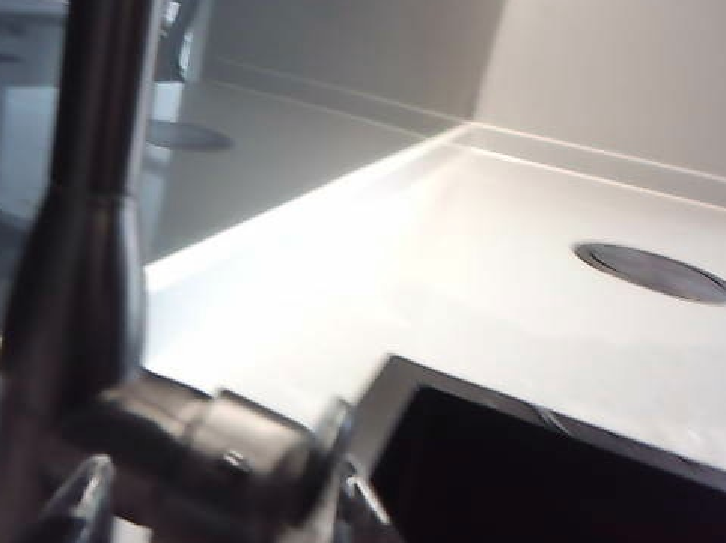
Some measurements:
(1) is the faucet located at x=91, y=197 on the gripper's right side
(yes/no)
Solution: No.
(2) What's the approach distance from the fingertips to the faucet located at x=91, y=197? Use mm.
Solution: The gripper's remaining advance to be level with the faucet located at x=91, y=197 is 90 millimetres.
